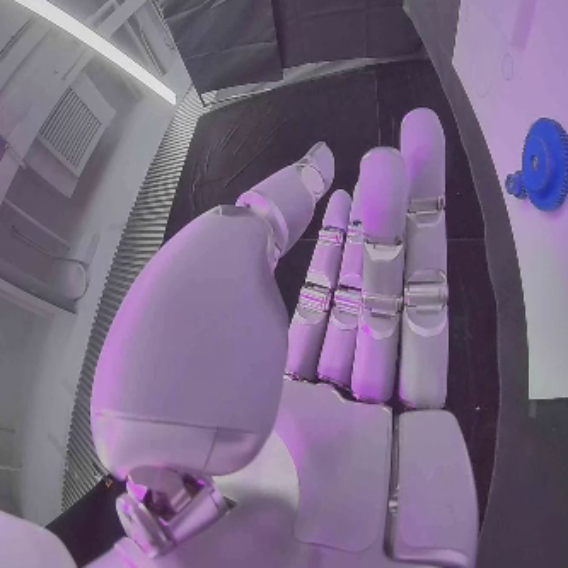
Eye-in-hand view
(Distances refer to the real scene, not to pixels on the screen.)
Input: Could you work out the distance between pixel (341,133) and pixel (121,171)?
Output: approximately 1.69 m
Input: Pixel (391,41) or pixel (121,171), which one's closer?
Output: pixel (391,41)
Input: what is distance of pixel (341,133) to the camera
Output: approximately 0.87 m
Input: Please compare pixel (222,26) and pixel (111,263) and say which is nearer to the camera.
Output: pixel (222,26)
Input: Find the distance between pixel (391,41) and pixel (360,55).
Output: approximately 0.17 m
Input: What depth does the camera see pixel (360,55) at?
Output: approximately 0.91 m
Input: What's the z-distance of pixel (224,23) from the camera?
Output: approximately 0.80 m
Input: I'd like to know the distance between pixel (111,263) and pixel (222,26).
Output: approximately 1.31 m
